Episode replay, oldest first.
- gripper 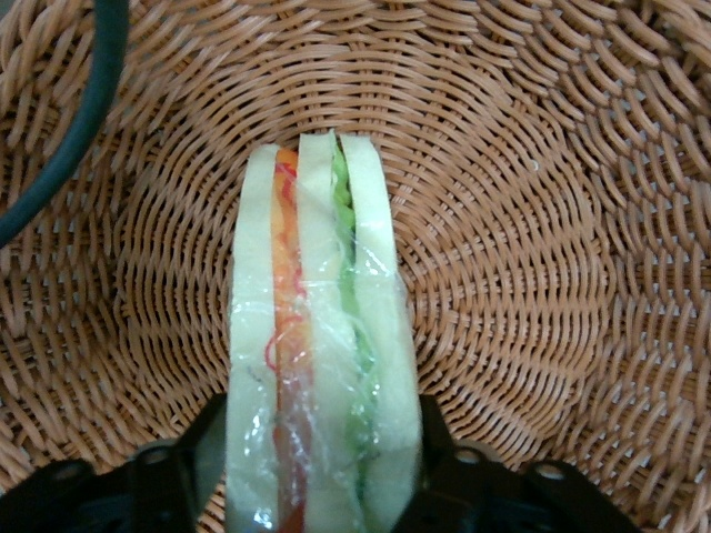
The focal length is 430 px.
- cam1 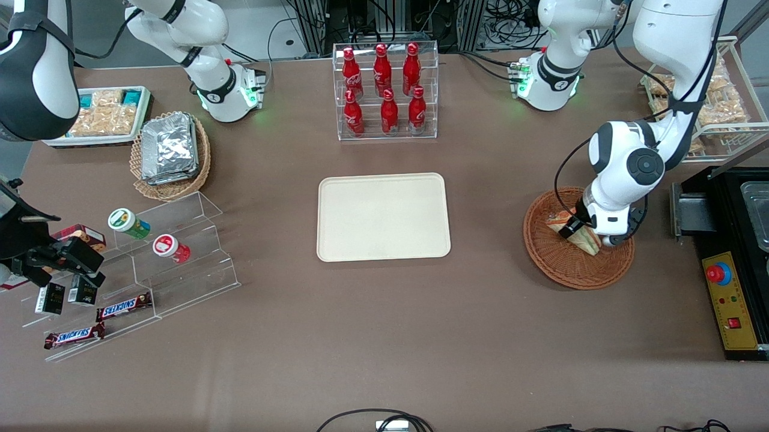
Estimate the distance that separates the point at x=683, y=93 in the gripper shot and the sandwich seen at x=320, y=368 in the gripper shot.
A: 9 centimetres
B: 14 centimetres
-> B
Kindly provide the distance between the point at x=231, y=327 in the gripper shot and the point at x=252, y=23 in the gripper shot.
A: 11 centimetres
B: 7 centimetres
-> A
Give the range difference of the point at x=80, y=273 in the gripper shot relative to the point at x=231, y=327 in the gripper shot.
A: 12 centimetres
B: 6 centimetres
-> B
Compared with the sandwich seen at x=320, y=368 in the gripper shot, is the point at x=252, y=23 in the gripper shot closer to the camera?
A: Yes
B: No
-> B
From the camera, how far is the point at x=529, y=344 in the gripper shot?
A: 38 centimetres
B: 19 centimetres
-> B
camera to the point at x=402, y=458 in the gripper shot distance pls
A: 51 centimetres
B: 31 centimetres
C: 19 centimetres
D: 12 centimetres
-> D
